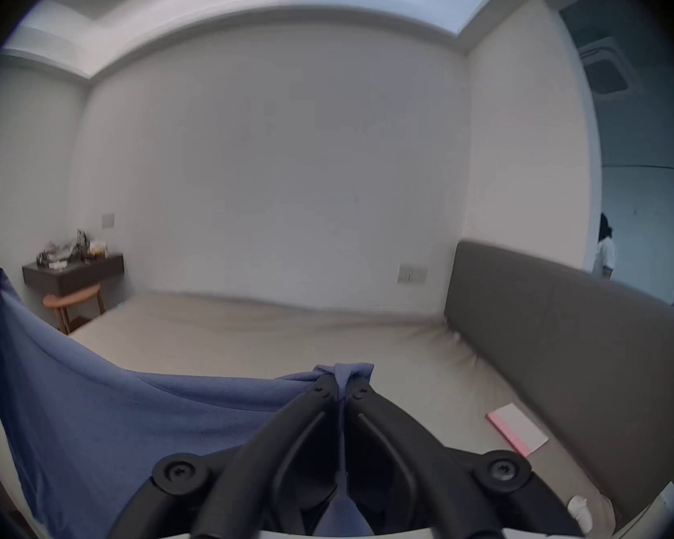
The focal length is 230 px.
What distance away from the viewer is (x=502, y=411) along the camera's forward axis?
554mm

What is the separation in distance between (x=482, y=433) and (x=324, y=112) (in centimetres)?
159.1

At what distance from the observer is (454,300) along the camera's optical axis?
4.048 ft

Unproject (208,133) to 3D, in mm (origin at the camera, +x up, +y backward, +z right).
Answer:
(819, -1079, -760)

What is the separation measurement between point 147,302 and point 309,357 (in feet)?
3.493

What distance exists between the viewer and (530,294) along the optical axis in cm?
66.5

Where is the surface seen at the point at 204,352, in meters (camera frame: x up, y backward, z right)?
(-0.320, -0.763, -0.521)

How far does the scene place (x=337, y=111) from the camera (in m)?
1.104

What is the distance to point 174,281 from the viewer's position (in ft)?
4.140

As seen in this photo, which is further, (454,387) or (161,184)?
(161,184)

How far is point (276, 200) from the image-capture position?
1.199m

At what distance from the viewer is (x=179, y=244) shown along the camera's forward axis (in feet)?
3.981

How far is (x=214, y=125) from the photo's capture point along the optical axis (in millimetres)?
1072

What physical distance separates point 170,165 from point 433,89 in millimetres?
1706

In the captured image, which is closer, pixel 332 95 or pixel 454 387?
pixel 454 387

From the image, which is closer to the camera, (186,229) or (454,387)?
(454,387)

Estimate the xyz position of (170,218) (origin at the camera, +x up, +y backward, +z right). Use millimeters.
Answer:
(333, -1175, -1043)

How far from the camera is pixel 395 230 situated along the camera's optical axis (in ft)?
4.168

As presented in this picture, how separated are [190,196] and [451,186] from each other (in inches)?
61.82

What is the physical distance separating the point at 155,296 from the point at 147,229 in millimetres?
456

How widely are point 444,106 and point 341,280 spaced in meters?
1.284
